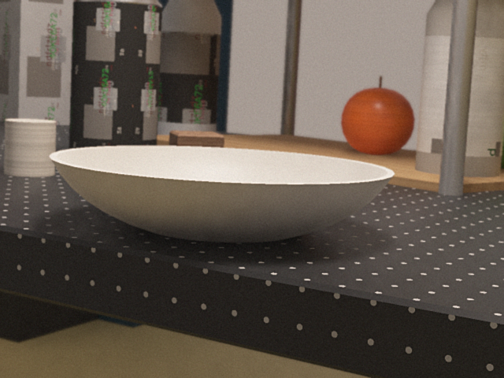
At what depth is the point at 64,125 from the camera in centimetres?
107.9

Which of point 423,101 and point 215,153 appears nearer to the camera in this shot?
point 215,153

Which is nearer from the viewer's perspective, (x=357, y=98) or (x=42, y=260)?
(x=42, y=260)

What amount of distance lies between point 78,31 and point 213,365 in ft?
6.578

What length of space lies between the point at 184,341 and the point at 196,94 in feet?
6.260

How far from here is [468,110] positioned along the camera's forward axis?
61.4cm

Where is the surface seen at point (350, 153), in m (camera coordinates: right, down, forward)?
(0.087, -0.032, 0.837)

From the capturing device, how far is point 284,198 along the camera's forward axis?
1.210 ft

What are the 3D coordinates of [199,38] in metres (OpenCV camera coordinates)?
(-0.054, -0.156, 0.982)

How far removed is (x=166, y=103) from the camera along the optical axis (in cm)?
99.6

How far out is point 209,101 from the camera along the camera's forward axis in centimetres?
99.9

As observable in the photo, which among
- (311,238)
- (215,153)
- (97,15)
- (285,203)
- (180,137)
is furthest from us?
(97,15)

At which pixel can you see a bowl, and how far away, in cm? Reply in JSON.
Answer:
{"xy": [220, 200], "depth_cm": 36.5}

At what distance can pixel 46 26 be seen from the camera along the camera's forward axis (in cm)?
105.1

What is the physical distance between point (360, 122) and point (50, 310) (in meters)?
2.153

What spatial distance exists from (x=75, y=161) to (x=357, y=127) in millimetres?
396

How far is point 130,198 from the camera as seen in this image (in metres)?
0.377

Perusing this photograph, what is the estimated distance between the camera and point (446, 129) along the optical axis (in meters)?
0.616
